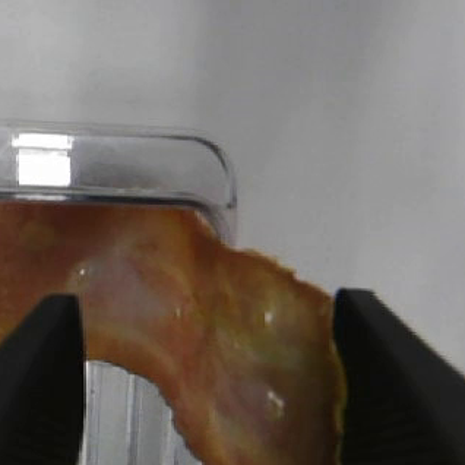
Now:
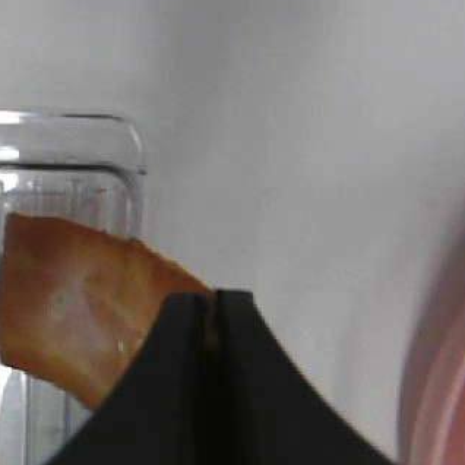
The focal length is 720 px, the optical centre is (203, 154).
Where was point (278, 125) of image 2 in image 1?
[384, 146]
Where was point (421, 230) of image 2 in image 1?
out of view
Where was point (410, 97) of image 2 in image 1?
out of view
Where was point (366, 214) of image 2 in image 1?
out of view
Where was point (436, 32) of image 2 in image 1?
out of view
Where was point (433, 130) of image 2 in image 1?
out of view
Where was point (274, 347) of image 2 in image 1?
on the gripper
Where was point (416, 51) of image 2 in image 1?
out of view
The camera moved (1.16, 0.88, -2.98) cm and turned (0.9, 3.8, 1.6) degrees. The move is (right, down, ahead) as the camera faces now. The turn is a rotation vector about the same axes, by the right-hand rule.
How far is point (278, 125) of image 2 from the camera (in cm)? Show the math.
Match in image 1: (384, 146)
Lens distortion: small
Corrected for the turn = (384, 146) rotated by (-0.9, -3.8, -1.6) degrees = (334, 153)
Parallax in x = 334 - 278 = 56 px
Pixels from centre = 334 - 203 = 131 px
Depth = (focal length * move right - pixels from centre * move ahead) / parallax = (720 * 1.16 - 131 * (-2.98)) / 56 = (835.2 - (-390.38)) / 56 = 1225.58 / 56 = 21.9 cm
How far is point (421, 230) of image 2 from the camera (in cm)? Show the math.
Match in image 1: out of view, so can't triangulate
Depth by eye: about 23.2 cm
